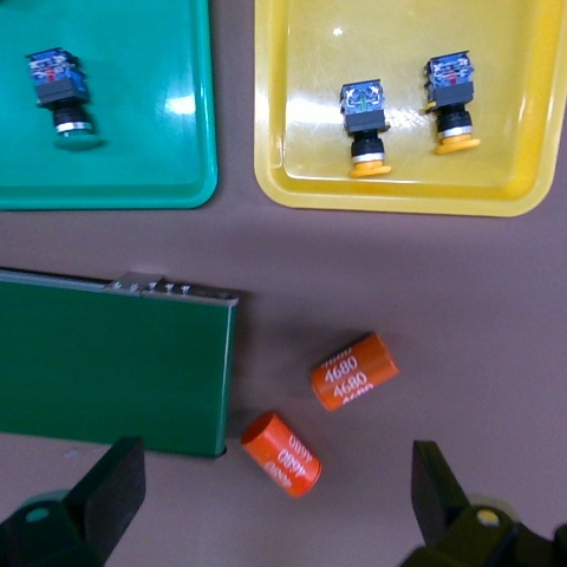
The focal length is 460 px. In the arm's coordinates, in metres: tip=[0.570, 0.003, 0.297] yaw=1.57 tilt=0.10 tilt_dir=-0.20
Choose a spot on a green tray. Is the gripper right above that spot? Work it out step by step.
Green tray: pixel (142, 53)
Going straight down, the gripper lands at: (304, 280)
Offset right in the image ≈ -0.143 m
Offset up in the image ≈ 0.212 m
Image right, in the arm's axes = (cos(yaw), sin(yaw)) = (cos(1.57), sin(1.57)) = (0.001, 1.000)
Image up, in the arm's axes = (-sin(yaw), cos(yaw)) = (-1.000, 0.001)
Move = offset right × image right + offset up × image up = -0.143 × (0.001, 1.000) + 0.212 × (-1.000, 0.001) = (-0.212, -0.143) m
Target = tip + move = (0.570, 0.003) + (-0.212, -0.143) = (0.358, -0.140) m
Length of the move = √((-0.212)² + (-0.143)²) = 0.256 m
Lined up (within 0.02 m)? 0.256 ≥ 0.02, so no
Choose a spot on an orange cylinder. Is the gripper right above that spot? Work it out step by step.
Orange cylinder: pixel (268, 440)
Going straight down, the gripper lands at: (304, 280)
Offset right in the image ≈ -0.038 m
Offset up in the image ≈ -0.157 m
Image right, in the arm's axes = (cos(yaw), sin(yaw)) = (cos(1.57), sin(1.57)) = (0.001, 1.000)
Image up, in the arm's axes = (-sin(yaw), cos(yaw)) = (-1.000, 0.001)
Move = offset right × image right + offset up × image up = -0.038 × (0.001, 1.000) + (-0.157) × (-1.000, 0.001) = (0.157, -0.038) m
Target = tip + move = (0.570, 0.003) + (0.157, -0.038) = (0.727, -0.035) m
Length of the move = √(0.157² + (-0.038)²) = 0.162 m
Lined up (within 0.02 m)? 0.162 ≥ 0.02, so no
